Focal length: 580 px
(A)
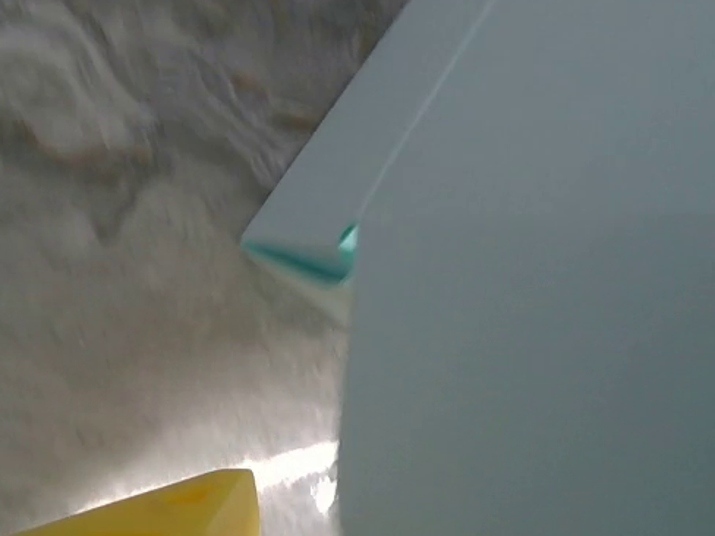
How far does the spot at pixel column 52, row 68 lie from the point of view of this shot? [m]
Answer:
about 0.091 m
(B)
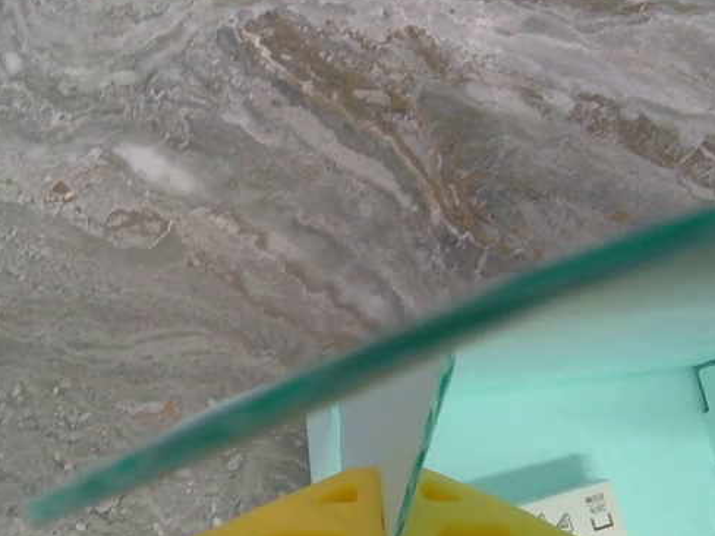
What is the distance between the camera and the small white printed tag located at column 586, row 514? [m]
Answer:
about 0.178 m
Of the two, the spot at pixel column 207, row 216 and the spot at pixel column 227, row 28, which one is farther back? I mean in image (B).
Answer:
the spot at pixel column 227, row 28
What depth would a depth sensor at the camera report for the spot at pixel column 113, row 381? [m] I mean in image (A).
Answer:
about 0.101 m
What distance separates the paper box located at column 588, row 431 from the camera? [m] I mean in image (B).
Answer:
about 0.198 m
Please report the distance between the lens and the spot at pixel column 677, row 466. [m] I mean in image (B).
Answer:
about 0.199 m
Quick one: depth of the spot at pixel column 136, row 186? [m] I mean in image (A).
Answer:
about 0.100 m
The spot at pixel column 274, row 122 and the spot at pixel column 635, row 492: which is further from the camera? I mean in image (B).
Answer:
the spot at pixel column 274, row 122
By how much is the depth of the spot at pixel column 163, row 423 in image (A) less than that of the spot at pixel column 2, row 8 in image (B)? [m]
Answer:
0.131 m
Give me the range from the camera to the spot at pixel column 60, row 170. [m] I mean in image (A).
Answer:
about 0.093 m
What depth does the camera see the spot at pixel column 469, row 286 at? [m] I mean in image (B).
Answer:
about 0.226 m
